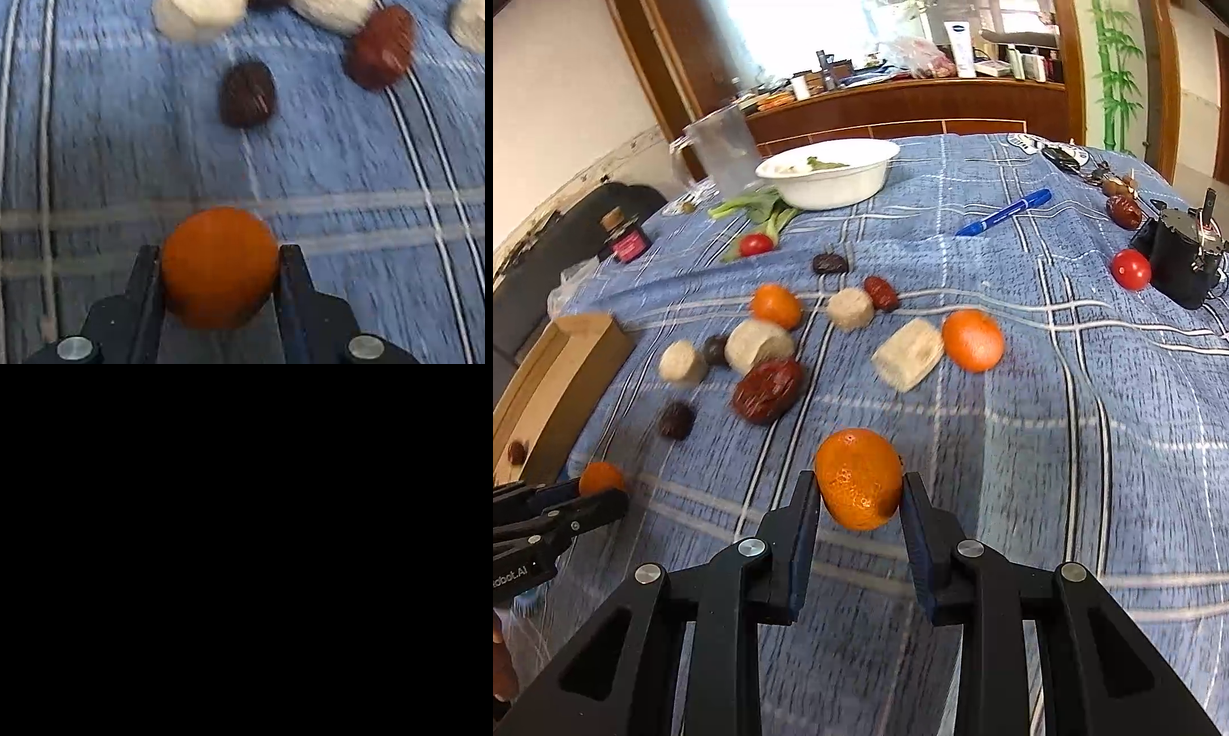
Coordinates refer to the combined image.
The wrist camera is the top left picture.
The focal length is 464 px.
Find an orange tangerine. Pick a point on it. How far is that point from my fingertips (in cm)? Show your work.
Where the fingertips would meet: at (219, 258), depth ≈ 13.1 cm
Orange tangerine: at (219, 267), depth ≈ 10.4 cm
Forward = object depth - fingertip depth = 10.4 - 13.1 = -2.7 cm
Right of the fingertips ≈ 0.0 cm
Down from the fingertips ≈ -0.5 cm
Straight-line distance = sqrt(forward^2 + right^2 + down^2) = sqrt((-2.7)^2 + 0.0^2 + (-0.5)^2) = 2.7 cm
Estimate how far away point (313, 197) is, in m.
0.156
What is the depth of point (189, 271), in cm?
10.4
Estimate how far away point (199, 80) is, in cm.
17.1
